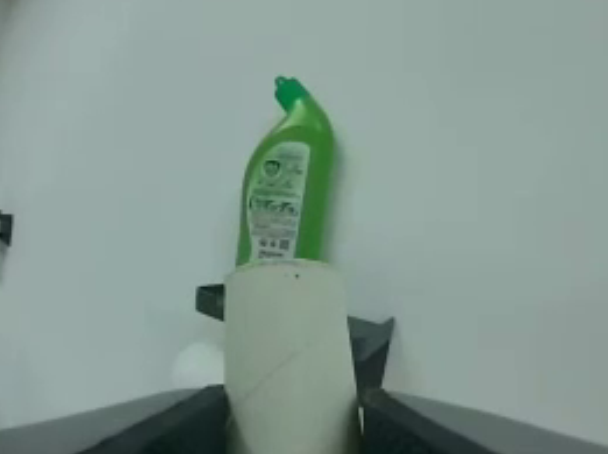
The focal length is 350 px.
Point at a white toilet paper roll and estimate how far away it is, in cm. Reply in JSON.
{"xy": [294, 434], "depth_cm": 9.9}
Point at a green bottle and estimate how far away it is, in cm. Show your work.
Location: (287, 178)
Opposite edges: (247, 169), (328, 178)
Size in the image = sqrt((328 - 247)^2 + (178 - 169)^2) = 81 px
Physical size ≈ 8.1 cm
Depth = focal length * physical size / size in the image = 350 * 8.1 / 81 = 35.0 cm
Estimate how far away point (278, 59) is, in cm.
41.4
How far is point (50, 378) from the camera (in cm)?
68.5
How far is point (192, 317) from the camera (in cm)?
44.7
